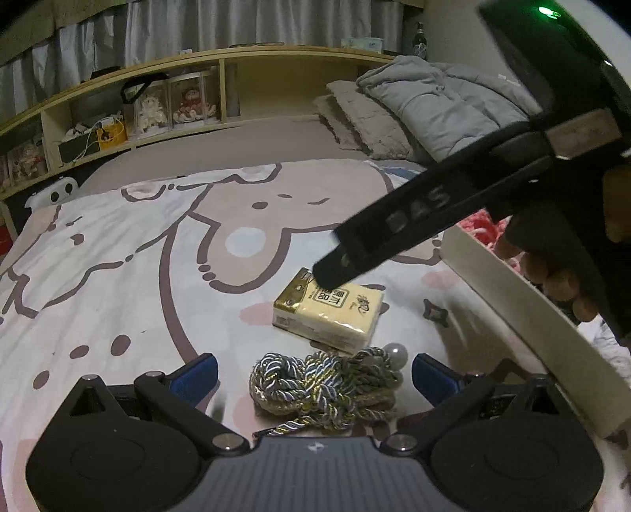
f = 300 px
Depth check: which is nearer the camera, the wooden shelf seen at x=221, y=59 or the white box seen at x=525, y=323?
The white box.
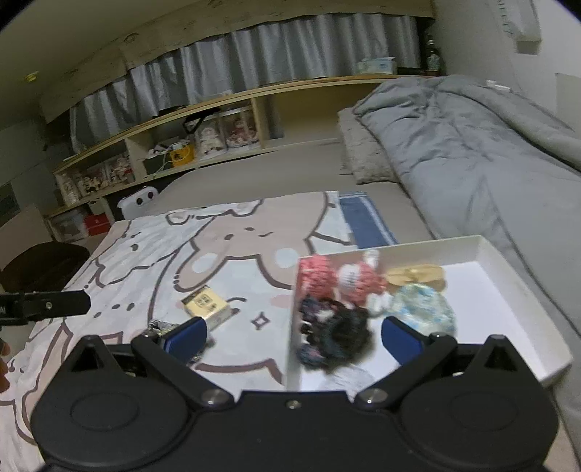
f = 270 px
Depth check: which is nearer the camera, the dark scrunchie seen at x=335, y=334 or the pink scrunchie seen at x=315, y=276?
The dark scrunchie.
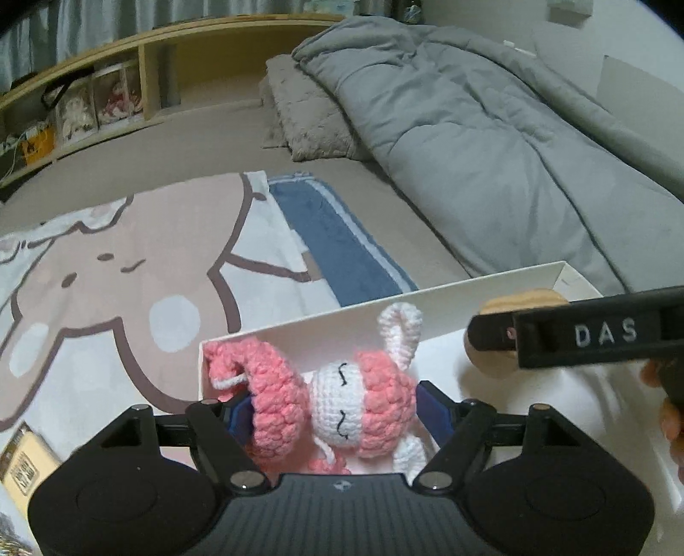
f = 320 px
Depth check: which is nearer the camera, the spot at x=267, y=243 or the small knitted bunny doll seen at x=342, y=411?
The small knitted bunny doll seen at x=342, y=411.
